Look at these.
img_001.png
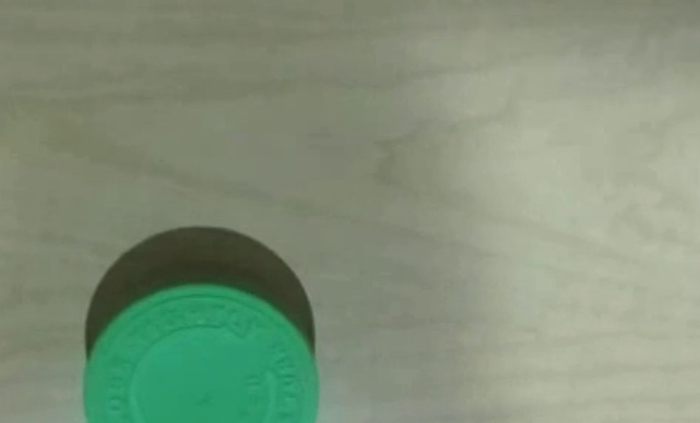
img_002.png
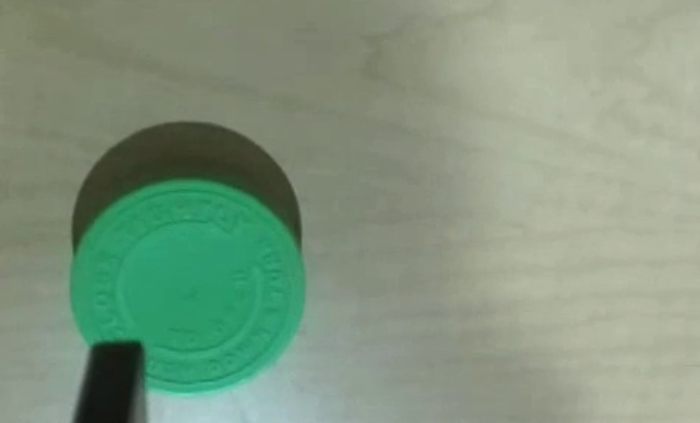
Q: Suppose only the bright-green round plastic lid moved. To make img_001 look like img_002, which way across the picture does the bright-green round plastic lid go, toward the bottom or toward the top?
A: toward the top
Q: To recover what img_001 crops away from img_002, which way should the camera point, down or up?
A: down
